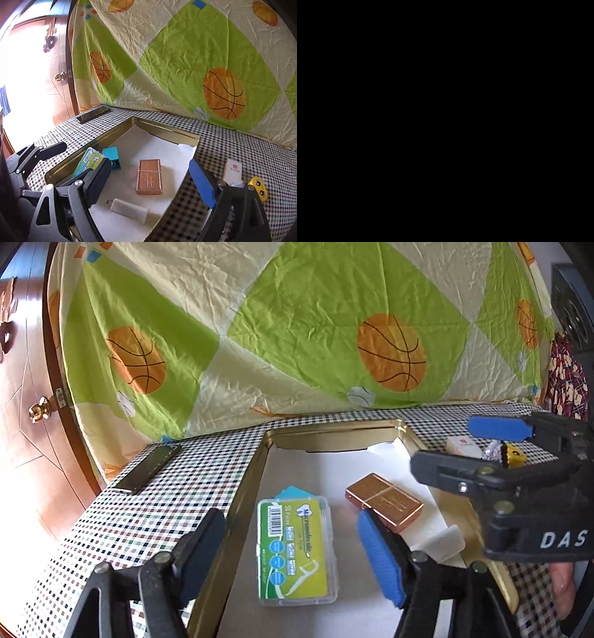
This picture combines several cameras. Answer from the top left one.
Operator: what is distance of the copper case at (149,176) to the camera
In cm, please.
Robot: 18.4 cm
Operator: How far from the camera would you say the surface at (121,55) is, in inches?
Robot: 15.0 in
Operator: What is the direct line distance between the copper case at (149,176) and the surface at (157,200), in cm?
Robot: 4.4 cm
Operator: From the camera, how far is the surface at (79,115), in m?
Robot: 0.466 m
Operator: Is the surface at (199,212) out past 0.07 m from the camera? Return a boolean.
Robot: true
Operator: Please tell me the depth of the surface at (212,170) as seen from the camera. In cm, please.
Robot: 21.1 cm
